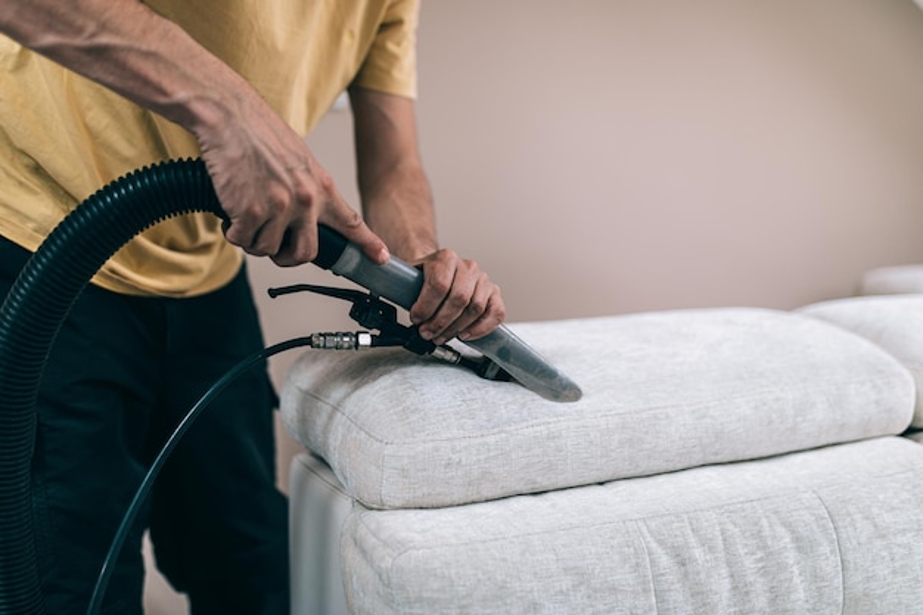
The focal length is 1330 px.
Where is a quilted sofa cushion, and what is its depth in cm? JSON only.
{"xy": [617, 410], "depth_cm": 138.2}
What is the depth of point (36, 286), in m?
1.223
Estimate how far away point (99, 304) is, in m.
1.479
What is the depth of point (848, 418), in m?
1.499
